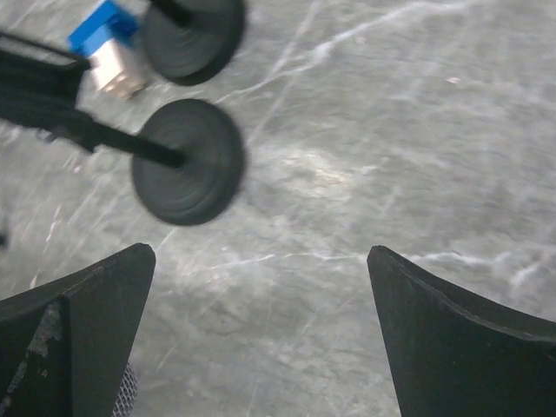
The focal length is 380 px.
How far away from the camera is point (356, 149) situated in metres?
0.287

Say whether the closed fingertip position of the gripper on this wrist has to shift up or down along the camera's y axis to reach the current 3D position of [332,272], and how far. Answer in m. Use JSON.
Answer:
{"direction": "down", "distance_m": 0.031}

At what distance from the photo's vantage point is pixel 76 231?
0.397m

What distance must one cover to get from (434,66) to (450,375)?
24.5 centimetres

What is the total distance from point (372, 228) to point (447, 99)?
105 mm

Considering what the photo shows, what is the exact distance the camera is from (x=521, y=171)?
245 millimetres

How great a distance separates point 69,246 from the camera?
0.399 metres

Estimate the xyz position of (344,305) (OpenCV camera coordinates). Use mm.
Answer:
(50, 72, 283)

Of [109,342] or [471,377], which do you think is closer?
[471,377]

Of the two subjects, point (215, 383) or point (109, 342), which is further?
point (215, 383)

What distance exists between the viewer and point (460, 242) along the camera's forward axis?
0.256m

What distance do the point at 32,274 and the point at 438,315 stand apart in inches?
18.14

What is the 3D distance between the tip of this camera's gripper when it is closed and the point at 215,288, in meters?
0.190

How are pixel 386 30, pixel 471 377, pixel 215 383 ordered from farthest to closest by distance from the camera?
pixel 215 383 → pixel 386 30 → pixel 471 377

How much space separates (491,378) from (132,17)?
16.75 inches

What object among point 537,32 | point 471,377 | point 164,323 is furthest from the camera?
point 164,323

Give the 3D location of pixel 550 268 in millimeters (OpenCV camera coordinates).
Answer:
(170, 38, 236)

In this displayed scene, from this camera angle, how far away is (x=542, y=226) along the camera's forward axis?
0.784ft

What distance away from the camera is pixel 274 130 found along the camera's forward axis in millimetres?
315

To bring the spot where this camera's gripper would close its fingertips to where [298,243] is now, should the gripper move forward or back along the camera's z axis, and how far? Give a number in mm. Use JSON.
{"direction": "forward", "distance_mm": 151}

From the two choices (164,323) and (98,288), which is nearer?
(98,288)

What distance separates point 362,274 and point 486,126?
133mm

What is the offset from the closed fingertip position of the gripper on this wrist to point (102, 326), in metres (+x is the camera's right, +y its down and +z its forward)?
(-0.043, 0.016, -0.041)

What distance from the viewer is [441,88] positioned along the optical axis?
267 millimetres

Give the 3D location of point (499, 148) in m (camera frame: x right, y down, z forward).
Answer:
(0.147, -0.040, 0.251)

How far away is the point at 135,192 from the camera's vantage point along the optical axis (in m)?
0.349

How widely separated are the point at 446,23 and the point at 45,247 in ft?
1.455
